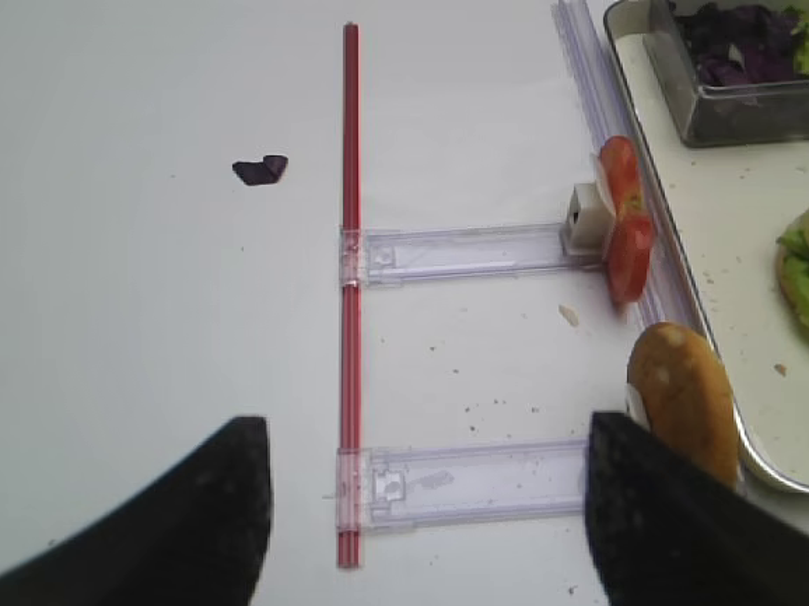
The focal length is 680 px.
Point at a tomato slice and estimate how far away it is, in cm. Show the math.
Pixel: (629, 251)
Opposite edges: (630, 216), (630, 301)
Apparent size = 301 - 216 = 85 px
Physical size ~ 4.4 cm
Distance from the camera = focal length * physical size / apparent size = 680 * 4.4 / 85 = 35.2 cm
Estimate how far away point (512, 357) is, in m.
0.37
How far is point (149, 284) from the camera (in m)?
0.40
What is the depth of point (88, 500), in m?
0.33
